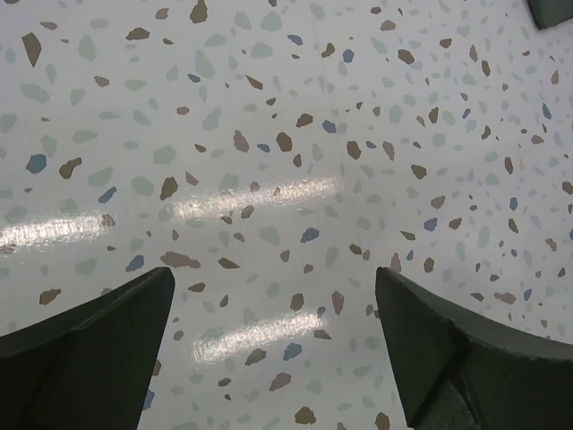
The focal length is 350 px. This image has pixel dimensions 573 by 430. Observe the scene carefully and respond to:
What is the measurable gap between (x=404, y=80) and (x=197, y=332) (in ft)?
1.059

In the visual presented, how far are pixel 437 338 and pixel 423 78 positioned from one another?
35.9 centimetres

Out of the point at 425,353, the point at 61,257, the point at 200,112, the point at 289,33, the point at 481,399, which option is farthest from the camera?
the point at 289,33

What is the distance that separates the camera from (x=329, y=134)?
33.6cm

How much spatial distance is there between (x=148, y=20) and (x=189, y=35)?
0.035 m

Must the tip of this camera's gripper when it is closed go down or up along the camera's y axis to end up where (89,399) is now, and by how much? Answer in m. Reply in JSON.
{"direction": "down", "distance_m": 0.021}

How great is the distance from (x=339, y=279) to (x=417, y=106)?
0.205 m

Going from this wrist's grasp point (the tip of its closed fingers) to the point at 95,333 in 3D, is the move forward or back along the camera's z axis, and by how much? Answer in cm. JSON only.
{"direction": "back", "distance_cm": 6.0}

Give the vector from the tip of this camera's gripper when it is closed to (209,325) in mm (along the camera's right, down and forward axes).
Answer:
(-59, 63, 134)

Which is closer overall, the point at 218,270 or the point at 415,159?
the point at 218,270

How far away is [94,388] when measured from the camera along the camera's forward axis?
0.088m

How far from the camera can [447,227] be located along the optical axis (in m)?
0.367

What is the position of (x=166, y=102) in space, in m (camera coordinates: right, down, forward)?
(-0.106, -0.097, 0.292)

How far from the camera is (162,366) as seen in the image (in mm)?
269

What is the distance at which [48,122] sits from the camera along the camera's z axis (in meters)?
0.264

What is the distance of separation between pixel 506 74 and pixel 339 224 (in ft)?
0.971

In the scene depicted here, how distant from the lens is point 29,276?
24.9cm

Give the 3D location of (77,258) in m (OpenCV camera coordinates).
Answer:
(-0.161, 0.030, 0.259)

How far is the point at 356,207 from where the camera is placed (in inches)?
13.23

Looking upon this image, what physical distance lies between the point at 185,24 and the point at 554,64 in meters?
0.460

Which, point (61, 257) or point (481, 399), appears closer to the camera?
point (481, 399)

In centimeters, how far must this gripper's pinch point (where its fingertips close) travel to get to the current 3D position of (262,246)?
15.6

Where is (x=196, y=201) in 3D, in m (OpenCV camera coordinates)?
(-0.080, -0.014, 0.291)

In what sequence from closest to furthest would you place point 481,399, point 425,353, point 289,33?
1. point 481,399
2. point 425,353
3. point 289,33

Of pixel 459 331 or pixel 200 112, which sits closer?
pixel 459 331

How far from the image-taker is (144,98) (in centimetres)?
28.7

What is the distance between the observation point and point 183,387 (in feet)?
0.890
